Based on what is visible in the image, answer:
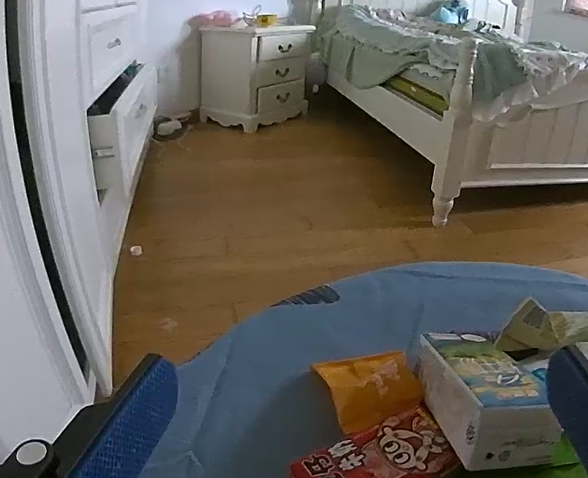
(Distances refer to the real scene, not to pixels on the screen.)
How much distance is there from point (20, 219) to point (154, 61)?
2.129m

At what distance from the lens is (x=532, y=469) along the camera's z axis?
0.193m

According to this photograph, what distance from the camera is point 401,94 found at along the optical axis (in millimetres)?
1974

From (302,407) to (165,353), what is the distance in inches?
35.64

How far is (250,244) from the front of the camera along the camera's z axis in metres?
1.559

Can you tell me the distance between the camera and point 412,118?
1.824m

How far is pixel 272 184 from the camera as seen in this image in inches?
77.98

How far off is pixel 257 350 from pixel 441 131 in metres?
1.431

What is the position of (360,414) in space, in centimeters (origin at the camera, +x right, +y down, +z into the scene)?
(3.9, 10.8, 26.5)

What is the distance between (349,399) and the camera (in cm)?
27.3

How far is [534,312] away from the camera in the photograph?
0.927ft

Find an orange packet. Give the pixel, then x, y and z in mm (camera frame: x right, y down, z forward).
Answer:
(366, 386), at (44, 94, 279)

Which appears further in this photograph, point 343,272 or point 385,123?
point 385,123

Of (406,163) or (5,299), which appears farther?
(406,163)

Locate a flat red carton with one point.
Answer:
(373,471)

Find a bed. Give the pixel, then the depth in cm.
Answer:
(522,103), 150.9 cm

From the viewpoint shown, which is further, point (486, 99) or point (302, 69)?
point (302, 69)

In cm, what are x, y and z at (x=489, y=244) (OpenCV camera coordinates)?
(72.2, 2.2, 159.1)

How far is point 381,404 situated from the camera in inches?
10.54

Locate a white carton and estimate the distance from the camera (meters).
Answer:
[485, 397], 0.196 meters

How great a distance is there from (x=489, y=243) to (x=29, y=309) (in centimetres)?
151.0
